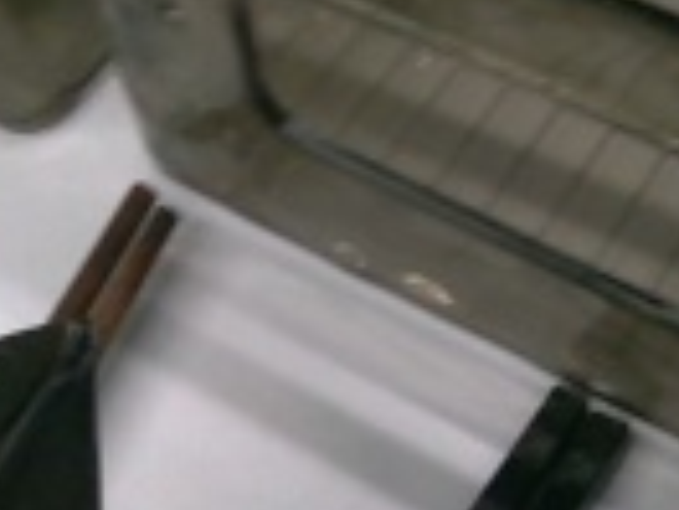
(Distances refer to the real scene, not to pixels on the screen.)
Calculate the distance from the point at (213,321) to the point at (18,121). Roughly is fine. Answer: 6 cm.
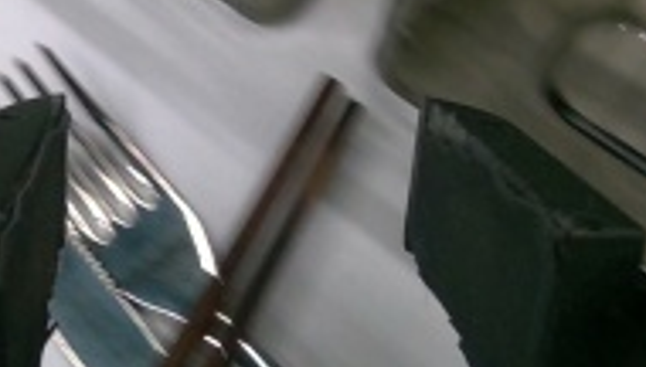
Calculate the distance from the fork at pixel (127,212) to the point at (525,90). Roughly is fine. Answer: 8 cm.
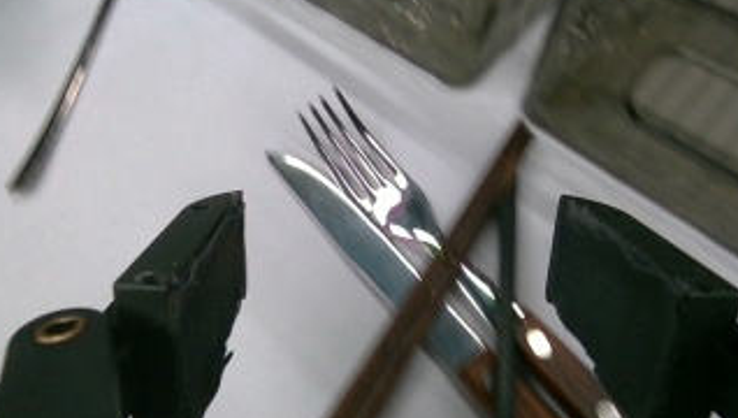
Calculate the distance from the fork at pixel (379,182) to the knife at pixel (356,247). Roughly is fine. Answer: 3 cm.
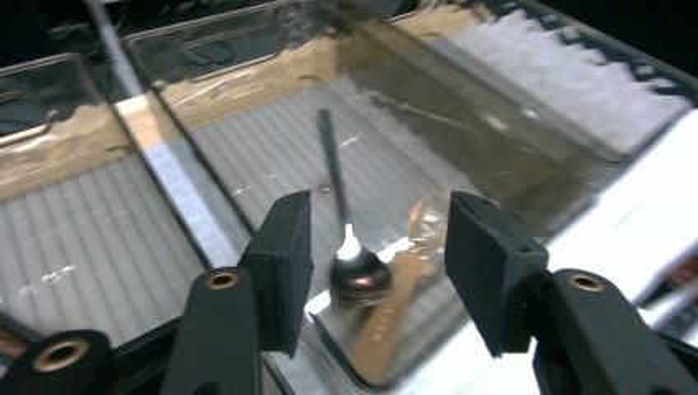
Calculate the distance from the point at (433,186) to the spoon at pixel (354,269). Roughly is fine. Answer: 10 cm.
